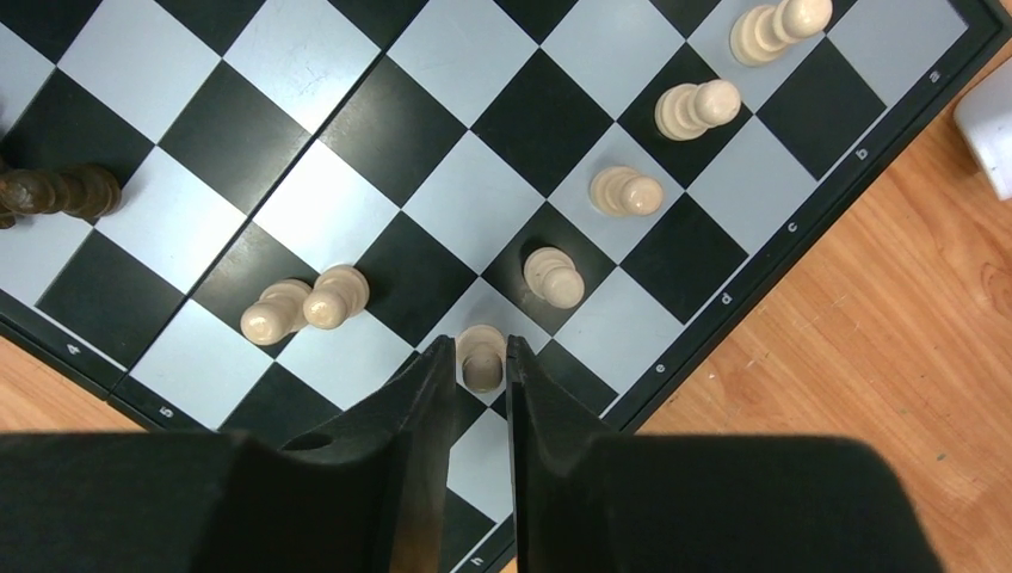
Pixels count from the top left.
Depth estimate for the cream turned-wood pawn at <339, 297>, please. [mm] 137 mm or so.
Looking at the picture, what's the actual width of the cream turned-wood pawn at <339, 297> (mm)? 15 mm
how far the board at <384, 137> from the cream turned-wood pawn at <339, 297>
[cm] It's about 5 cm.
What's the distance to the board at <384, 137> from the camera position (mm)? 151 mm from the camera.
